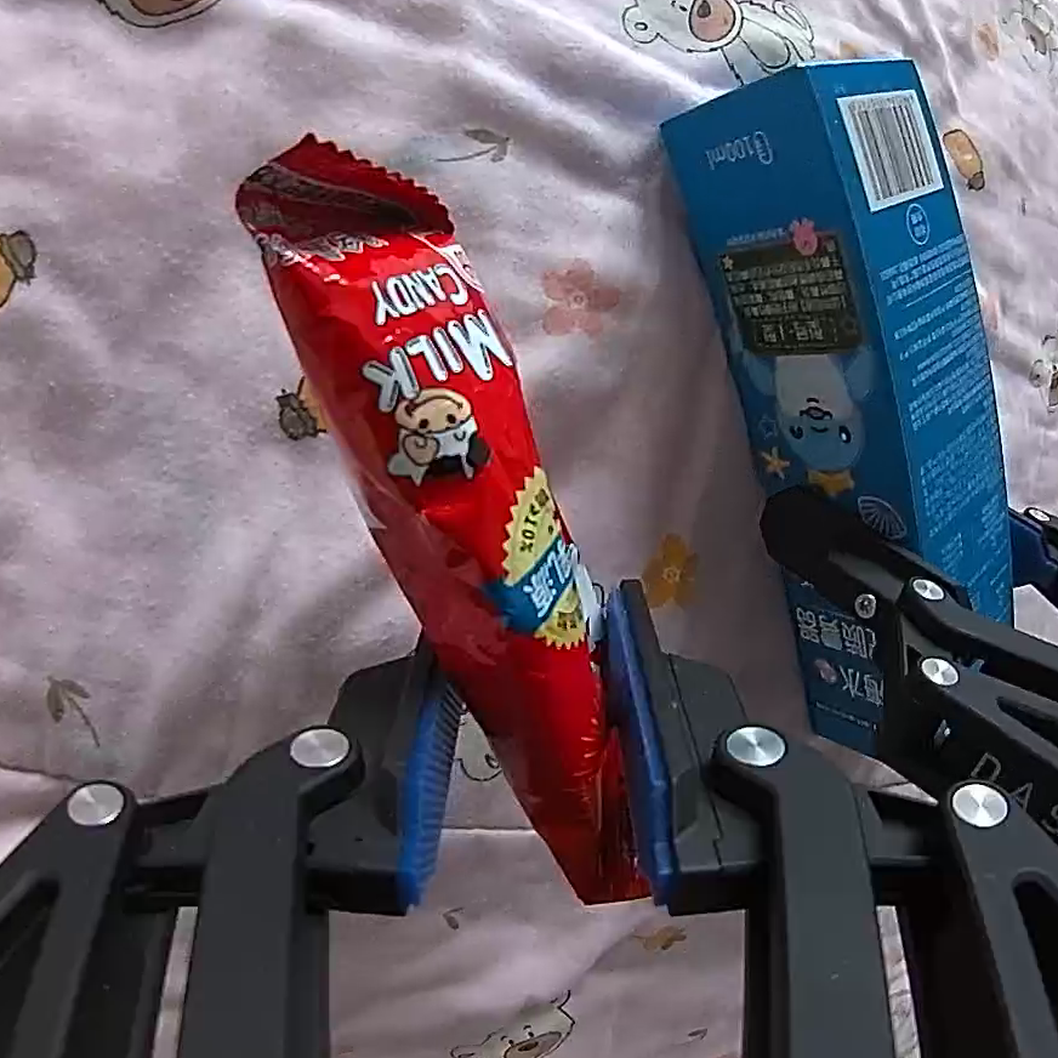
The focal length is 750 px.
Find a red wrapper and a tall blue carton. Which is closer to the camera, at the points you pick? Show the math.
Red wrapper: pixel (400, 343), depth ≈ 8.0 cm
Tall blue carton: pixel (825, 228), depth ≈ 13.6 cm
Comparison: 8.0 < 13.6
Closer to the camera: red wrapper
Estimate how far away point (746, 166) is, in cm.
14.5
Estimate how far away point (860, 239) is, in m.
0.13
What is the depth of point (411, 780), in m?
0.08
